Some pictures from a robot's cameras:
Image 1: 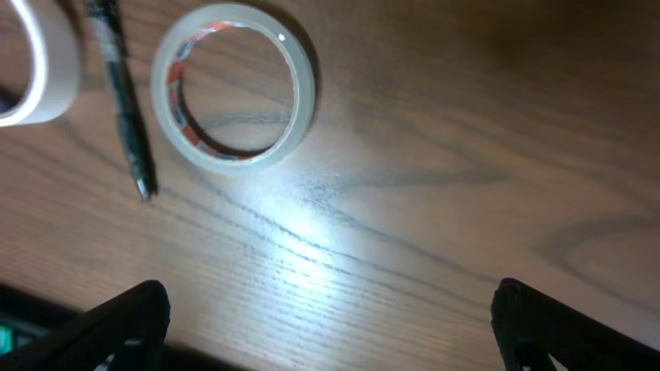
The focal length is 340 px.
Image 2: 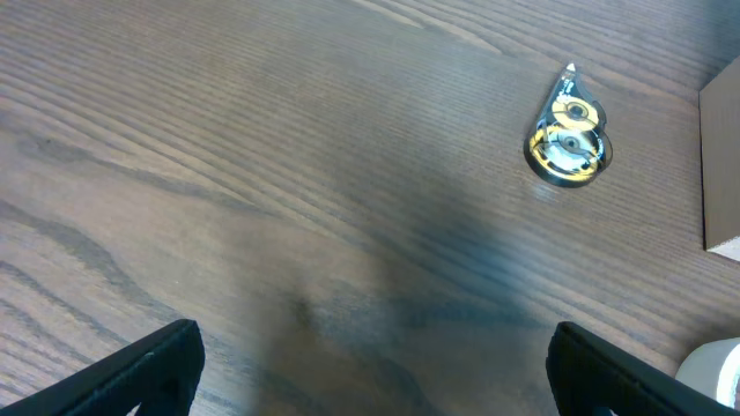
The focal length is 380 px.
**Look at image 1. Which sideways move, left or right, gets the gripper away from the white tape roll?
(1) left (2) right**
2

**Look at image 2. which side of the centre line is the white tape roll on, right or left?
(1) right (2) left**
1

